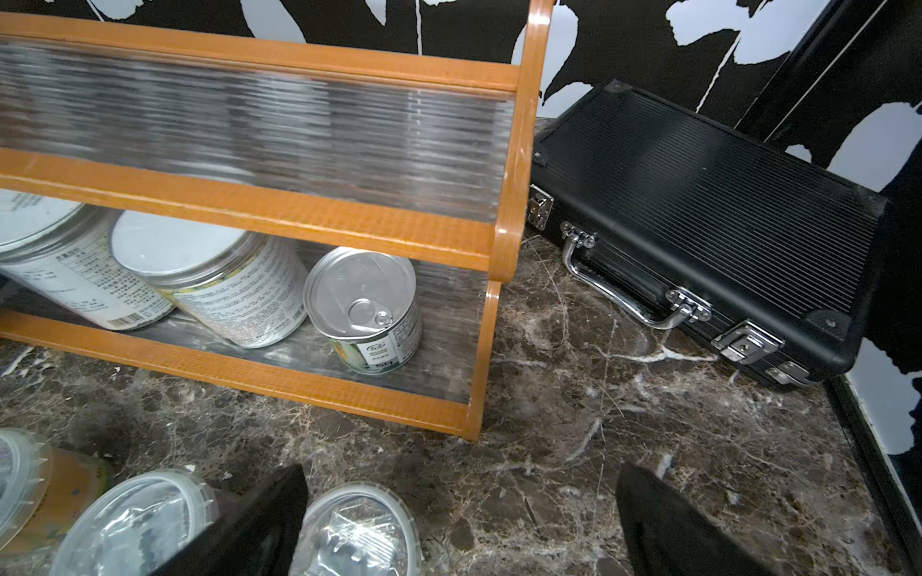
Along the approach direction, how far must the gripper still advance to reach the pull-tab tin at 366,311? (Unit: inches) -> About 4.8 in.
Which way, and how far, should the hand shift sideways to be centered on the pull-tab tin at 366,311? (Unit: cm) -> Left: 6.0 cm.
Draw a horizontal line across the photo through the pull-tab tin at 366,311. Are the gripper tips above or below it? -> Below.
